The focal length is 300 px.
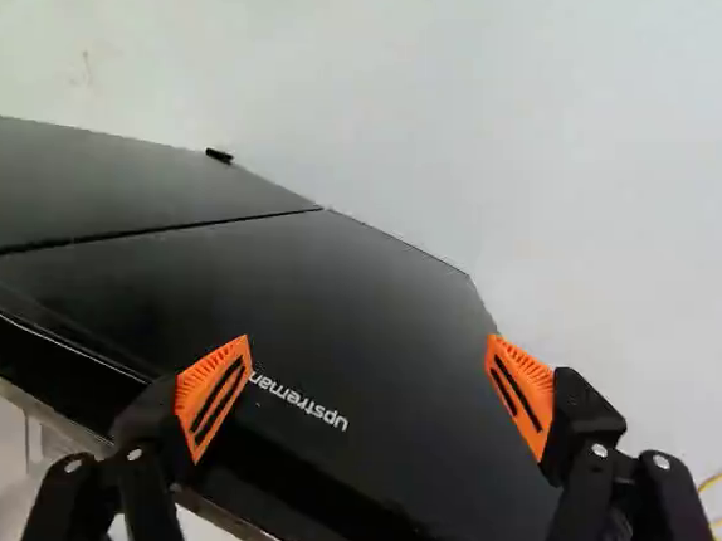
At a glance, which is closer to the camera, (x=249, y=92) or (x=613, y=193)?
(x=613, y=193)

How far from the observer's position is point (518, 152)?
782 millimetres

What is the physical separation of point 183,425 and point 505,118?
913 millimetres

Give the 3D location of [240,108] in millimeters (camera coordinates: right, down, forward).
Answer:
(-360, -485, 912)

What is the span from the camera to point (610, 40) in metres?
0.689

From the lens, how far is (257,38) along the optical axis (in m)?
0.858

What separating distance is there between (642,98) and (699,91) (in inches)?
5.14

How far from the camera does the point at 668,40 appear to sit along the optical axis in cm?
66.3

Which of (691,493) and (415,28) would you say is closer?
(691,493)

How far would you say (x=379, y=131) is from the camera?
2.770 feet

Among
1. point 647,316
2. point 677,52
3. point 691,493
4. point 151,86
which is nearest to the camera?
point 691,493

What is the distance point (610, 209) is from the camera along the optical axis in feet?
2.505

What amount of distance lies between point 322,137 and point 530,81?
56.0cm

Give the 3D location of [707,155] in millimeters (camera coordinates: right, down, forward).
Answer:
(851, -283, 692)

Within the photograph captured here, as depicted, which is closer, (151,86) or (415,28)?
(415,28)

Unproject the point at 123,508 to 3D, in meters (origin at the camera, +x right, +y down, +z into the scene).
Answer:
(-0.071, 0.072, 0.087)

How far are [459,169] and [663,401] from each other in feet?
2.995

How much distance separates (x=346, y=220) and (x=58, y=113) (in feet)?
3.684

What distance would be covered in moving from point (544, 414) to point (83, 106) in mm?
1495

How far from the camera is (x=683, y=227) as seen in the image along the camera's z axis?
28.93 inches

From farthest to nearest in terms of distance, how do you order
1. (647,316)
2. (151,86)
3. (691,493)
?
1. (151,86)
2. (647,316)
3. (691,493)

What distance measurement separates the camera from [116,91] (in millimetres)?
984

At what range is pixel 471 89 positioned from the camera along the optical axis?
0.775 metres
